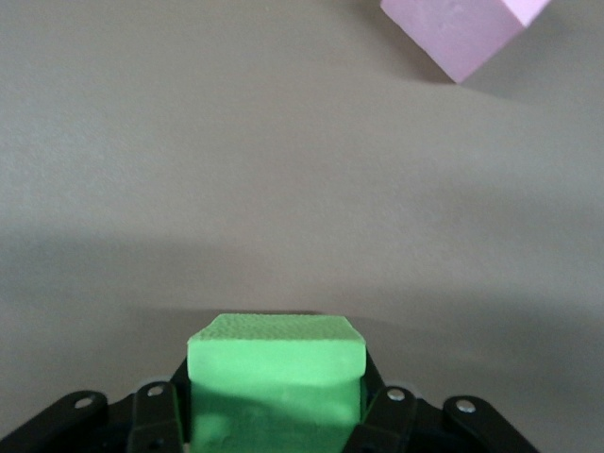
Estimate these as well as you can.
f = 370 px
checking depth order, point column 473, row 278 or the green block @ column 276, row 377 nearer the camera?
The green block @ column 276, row 377

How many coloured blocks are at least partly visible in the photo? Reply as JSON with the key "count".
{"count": 2}

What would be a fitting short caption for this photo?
Green block between gripper jaws

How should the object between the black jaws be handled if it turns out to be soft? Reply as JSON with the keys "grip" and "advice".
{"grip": "gentle", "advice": "Hold it by opposite sides and avoid squeezing hard enough to dent it."}

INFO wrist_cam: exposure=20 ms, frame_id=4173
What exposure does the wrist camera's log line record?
The log line records an exposure of 20 ms.

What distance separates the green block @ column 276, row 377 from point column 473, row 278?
13.9 cm

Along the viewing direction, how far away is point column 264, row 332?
13.4 cm

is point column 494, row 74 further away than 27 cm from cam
No

